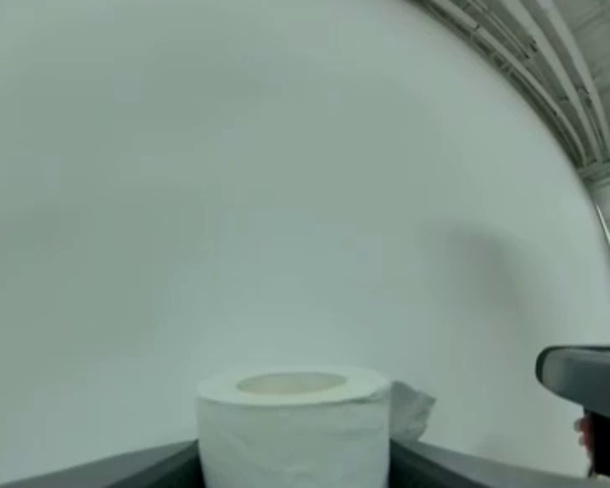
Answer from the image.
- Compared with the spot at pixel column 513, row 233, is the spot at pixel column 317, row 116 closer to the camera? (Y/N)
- Y
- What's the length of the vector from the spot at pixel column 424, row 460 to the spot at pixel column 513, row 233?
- 41.0 centimeters
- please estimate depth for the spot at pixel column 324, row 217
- 19.6 centimeters
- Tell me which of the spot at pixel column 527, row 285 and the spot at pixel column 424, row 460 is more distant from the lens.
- the spot at pixel column 527, row 285
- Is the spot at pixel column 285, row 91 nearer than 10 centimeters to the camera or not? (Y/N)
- N
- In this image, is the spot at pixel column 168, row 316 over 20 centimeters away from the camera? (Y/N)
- N
